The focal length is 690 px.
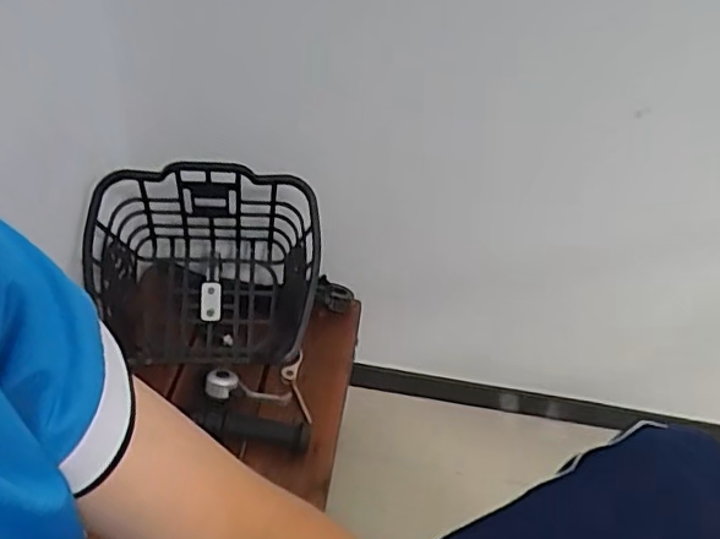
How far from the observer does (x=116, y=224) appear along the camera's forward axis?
792 mm

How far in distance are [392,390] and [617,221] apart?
1.423ft

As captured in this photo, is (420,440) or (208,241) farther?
(420,440)

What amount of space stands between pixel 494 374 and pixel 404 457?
7.03 inches

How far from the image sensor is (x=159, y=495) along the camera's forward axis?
0.317m

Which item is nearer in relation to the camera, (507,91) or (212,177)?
(507,91)

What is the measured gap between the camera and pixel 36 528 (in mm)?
267

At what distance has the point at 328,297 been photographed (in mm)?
882

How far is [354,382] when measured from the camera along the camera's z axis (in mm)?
1051

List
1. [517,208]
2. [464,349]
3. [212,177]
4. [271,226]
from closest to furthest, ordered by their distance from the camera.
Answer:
[517,208] < [212,177] < [271,226] < [464,349]

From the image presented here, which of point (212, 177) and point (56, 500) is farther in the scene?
point (212, 177)

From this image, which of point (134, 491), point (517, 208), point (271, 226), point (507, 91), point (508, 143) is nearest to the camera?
point (134, 491)

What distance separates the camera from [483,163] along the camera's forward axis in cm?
57.3

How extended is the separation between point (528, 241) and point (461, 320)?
22.2 centimetres

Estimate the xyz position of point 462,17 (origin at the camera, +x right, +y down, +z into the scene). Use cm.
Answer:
(4.9, -12.2, 33.3)

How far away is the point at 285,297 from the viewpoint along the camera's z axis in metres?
0.878

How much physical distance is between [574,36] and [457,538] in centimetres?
31.3

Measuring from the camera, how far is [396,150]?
0.598m

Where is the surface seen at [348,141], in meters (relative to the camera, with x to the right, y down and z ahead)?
(-0.010, -0.115, 0.619)

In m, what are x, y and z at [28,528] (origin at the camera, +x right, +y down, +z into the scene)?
(-0.126, 0.099, 0.263)

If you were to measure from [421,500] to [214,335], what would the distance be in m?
0.390

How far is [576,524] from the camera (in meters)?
0.432

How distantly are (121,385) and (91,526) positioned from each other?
0.232ft
